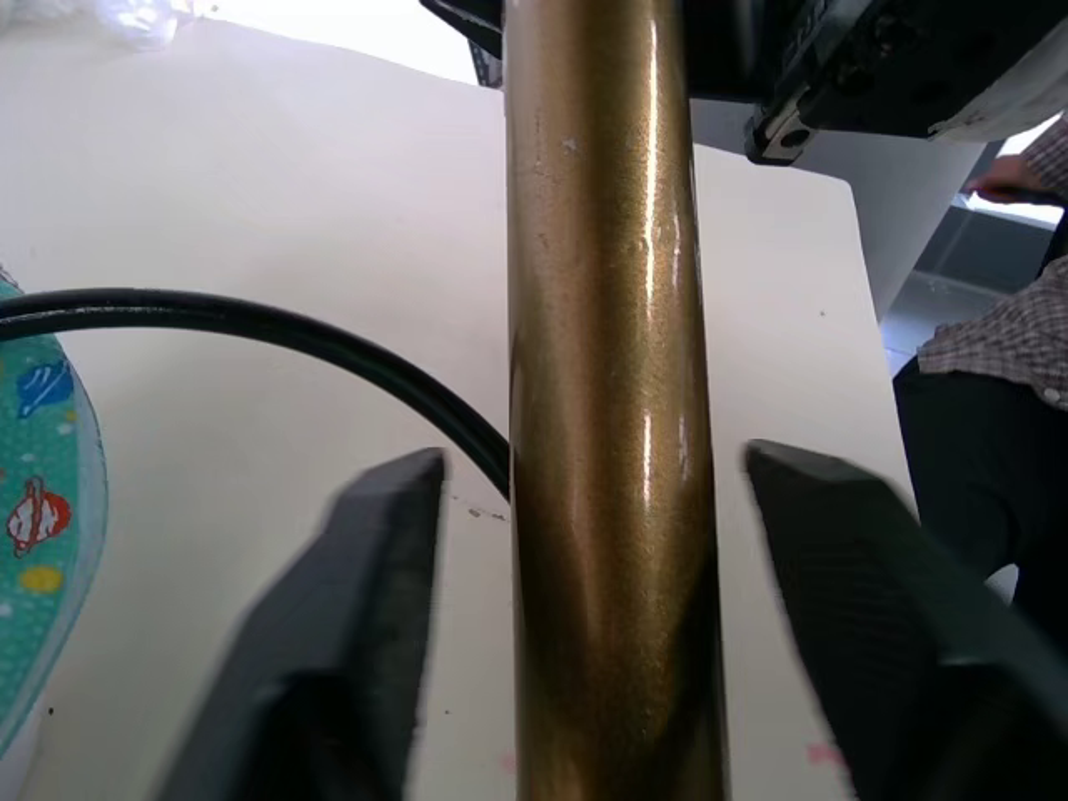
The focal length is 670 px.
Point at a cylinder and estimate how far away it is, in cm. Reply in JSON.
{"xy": [618, 688], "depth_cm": 7.6}
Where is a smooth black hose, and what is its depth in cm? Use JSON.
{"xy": [72, 309], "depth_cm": 14.1}
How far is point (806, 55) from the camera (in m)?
0.121
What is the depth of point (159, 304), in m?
0.132
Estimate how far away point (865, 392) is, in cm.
28.9
